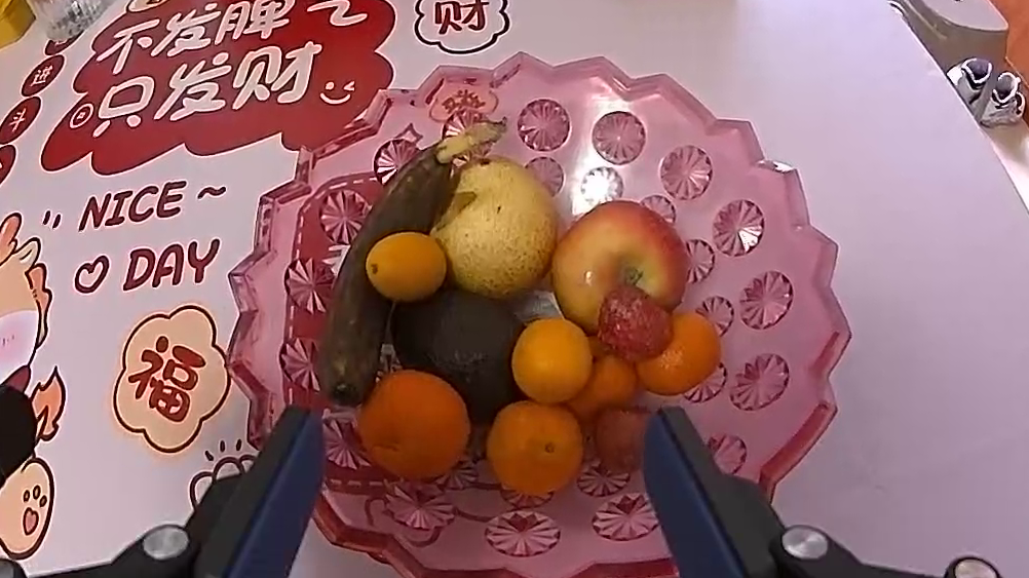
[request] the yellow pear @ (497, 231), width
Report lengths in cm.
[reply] 5.4
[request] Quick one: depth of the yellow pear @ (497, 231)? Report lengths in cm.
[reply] 28.2
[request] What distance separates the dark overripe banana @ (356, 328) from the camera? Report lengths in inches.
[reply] 10.3
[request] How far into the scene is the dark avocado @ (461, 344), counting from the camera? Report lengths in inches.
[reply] 10.5
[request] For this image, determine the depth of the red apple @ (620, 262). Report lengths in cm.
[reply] 27.4
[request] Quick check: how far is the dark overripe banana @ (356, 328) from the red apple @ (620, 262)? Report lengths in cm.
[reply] 11.8
